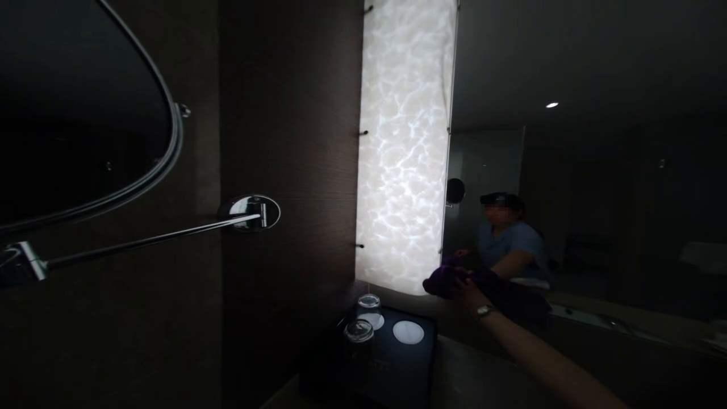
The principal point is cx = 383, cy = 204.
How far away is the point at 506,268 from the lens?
657 millimetres

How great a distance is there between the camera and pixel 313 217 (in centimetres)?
43.3

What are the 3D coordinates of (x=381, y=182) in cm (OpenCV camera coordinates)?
(-0.6, -8.7, 54.6)

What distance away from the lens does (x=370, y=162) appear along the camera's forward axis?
0.561 m

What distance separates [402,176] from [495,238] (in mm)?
848

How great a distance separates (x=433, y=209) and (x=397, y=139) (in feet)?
0.935

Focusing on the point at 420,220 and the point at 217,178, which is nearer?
the point at 217,178

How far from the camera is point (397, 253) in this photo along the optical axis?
0.529m

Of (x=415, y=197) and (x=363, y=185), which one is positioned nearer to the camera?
(x=415, y=197)

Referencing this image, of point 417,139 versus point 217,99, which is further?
point 417,139

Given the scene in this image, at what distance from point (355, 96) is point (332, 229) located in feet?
1.766

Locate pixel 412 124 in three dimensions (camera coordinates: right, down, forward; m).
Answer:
(0.080, -0.291, 0.493)

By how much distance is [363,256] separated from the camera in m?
0.590

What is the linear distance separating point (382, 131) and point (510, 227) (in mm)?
897

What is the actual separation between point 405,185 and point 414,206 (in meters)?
0.082

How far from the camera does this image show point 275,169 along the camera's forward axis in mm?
367

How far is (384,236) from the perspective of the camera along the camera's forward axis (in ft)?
1.802

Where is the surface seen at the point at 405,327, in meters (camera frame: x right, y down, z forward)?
(0.065, 0.475, 0.519)

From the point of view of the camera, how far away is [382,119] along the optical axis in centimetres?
53.6

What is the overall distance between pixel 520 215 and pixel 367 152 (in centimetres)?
90.4

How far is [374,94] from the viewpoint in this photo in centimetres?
54.5
